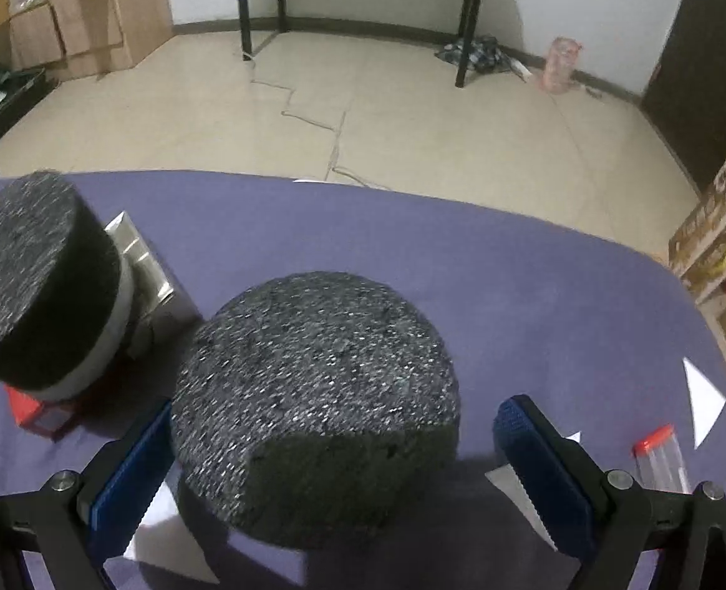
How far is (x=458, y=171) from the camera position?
86.6cm

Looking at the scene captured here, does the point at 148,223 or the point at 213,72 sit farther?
the point at 213,72

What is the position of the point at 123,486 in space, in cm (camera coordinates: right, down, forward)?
(-5.3, 4.4, 6.8)

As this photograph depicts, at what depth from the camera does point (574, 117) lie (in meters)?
1.12

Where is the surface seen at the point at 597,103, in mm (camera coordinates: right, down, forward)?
(952, -747, 1218)

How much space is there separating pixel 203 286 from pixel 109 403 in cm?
6.1

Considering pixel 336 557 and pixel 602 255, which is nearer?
pixel 336 557

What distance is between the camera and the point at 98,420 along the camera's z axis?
4.66 inches

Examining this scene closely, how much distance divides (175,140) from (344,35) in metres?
0.86

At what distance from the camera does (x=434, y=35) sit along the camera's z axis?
1273mm

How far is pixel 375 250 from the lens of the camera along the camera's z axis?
16.7 centimetres

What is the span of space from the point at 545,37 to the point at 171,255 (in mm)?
1661

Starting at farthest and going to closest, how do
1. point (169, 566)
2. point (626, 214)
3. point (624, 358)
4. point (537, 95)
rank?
point (537, 95) > point (626, 214) > point (624, 358) > point (169, 566)

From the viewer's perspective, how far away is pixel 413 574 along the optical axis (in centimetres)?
10.0

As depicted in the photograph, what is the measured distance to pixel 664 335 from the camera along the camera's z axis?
14.6cm

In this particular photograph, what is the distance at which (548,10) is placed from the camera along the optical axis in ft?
3.56

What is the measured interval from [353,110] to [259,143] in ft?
0.93

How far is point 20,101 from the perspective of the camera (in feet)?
3.05

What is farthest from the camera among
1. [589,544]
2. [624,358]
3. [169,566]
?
[624,358]

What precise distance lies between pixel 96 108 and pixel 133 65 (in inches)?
12.39

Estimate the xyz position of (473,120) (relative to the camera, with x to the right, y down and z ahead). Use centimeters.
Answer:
(32.3, -49.3, 100.6)

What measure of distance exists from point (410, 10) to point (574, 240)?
147.1 cm

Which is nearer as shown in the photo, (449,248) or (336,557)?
(336,557)
